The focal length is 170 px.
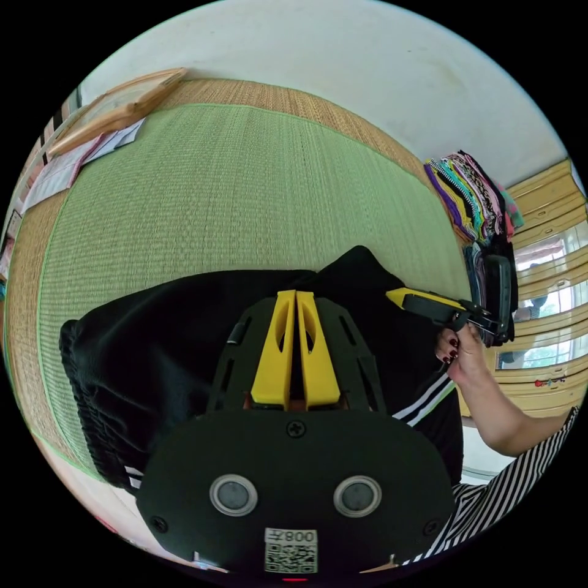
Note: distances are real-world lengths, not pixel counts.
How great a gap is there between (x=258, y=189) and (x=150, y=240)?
143mm

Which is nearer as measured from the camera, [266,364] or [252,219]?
[266,364]

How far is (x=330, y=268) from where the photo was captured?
200mm

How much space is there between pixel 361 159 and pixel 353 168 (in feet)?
0.223

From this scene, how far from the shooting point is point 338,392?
6.2 centimetres

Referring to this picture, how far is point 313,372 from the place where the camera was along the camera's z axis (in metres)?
0.070

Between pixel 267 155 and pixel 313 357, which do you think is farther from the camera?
pixel 267 155

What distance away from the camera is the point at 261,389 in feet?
0.208

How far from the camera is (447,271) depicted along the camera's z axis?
370mm

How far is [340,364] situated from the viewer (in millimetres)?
73

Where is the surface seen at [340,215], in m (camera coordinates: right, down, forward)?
(0.067, -0.126, 0.236)

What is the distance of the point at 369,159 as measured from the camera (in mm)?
311

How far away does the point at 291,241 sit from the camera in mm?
199

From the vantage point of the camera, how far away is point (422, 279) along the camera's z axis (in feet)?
0.980

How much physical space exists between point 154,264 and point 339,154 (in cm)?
37.3

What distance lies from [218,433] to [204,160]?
287 mm

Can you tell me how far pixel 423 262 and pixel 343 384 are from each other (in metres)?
0.376

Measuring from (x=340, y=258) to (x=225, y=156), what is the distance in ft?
0.722

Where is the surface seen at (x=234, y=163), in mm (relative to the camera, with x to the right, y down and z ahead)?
(-86, -188, 185)

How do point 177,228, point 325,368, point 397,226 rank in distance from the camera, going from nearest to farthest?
point 325,368, point 177,228, point 397,226

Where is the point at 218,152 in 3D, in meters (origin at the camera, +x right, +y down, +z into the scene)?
(-0.112, -0.212, 0.179)

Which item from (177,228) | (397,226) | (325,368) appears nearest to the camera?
(325,368)

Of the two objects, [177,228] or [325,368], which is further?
[177,228]
